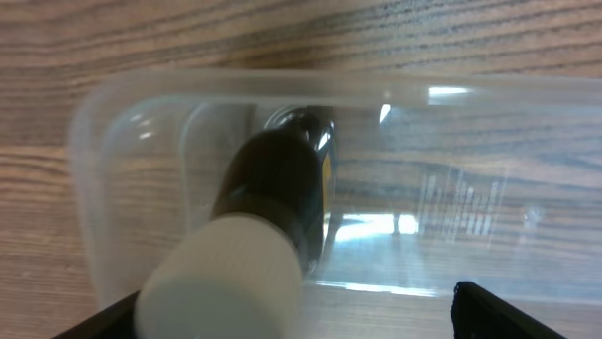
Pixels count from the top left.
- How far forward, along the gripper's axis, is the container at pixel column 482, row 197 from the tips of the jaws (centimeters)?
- Estimated 7.5 cm.
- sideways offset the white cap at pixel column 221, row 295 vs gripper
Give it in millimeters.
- 16 mm to the left.
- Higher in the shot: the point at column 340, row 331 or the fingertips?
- In the shot, the fingertips appear higher than the point at column 340, row 331.
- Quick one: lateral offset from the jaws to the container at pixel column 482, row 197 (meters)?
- 0.086 m to the right, approximately.
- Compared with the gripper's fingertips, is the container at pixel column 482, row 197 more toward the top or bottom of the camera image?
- The container at pixel column 482, row 197 is closer to the top edge than the gripper's fingertips.
